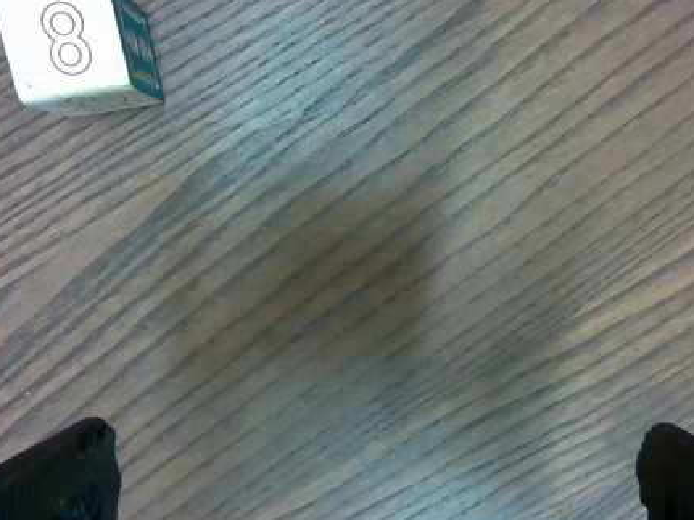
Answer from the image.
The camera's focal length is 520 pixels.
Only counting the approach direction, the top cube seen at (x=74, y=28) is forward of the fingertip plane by 8.1 centimeters.
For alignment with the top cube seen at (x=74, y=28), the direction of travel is left.
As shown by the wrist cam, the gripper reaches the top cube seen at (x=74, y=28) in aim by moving up.
